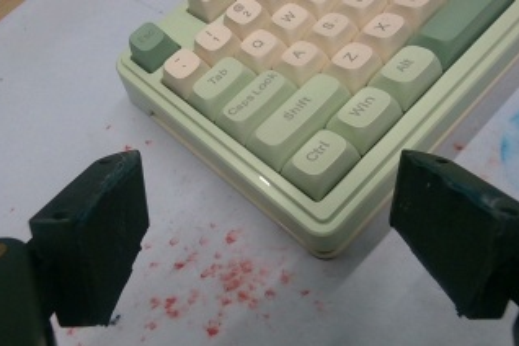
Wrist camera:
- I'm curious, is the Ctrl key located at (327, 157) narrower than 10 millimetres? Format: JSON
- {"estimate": false}
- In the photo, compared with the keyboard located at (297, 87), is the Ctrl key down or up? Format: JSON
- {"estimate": "down"}
